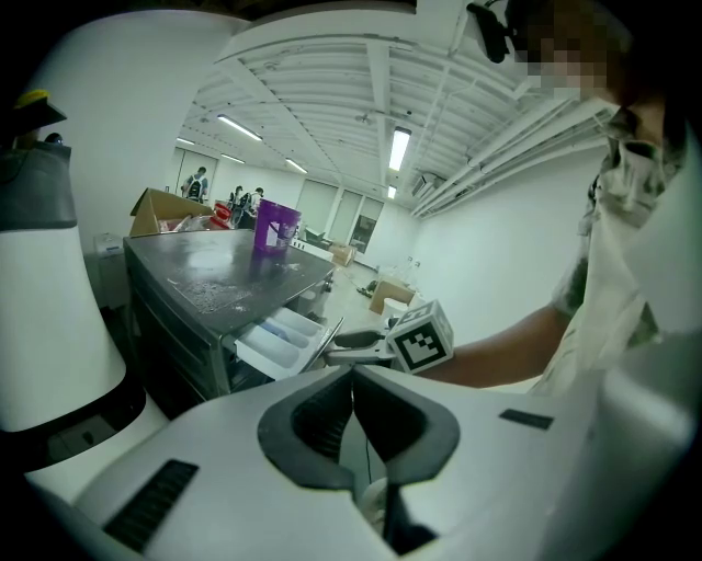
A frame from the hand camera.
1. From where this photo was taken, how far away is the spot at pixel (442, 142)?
It's about 172.3 cm away.
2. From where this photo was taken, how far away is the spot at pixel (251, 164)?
It's about 480.5 cm away.
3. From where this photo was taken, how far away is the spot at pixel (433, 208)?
It's about 379.1 cm away.
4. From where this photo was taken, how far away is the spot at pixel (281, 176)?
It's about 489.6 cm away.
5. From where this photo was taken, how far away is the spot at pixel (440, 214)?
It's about 356.5 cm away.
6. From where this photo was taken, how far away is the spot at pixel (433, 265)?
It's about 303.4 cm away.
